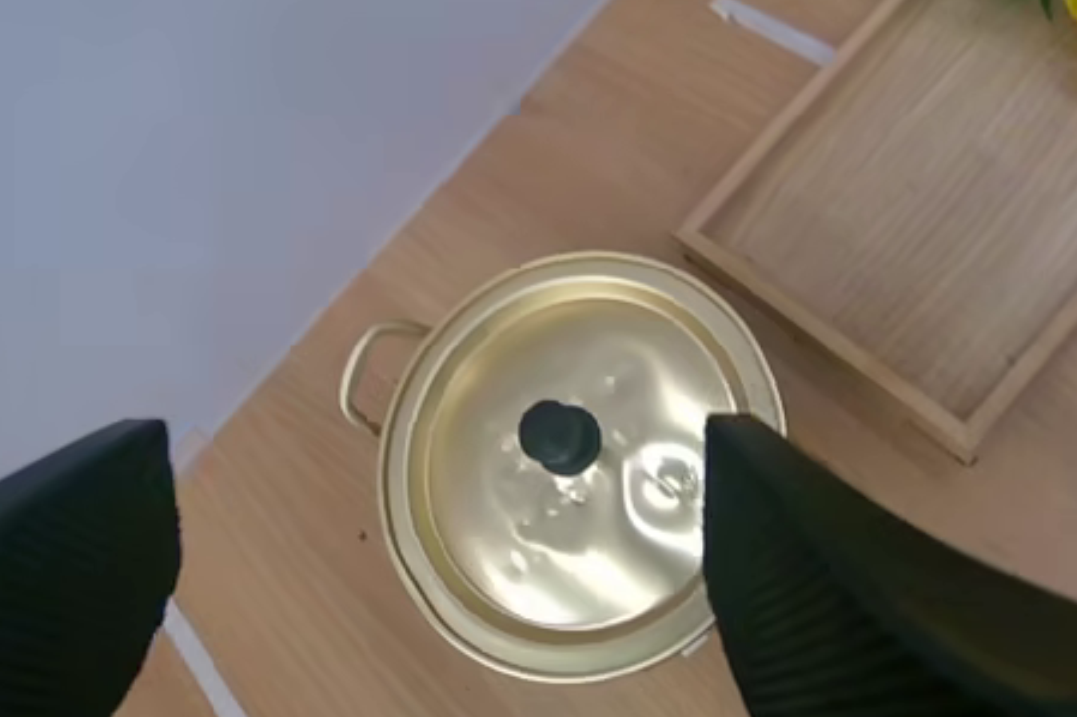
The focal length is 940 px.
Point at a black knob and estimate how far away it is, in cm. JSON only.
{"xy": [557, 432], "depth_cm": 39.3}
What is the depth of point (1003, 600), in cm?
6.8
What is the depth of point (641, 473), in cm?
39.0
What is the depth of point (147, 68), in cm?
42.9
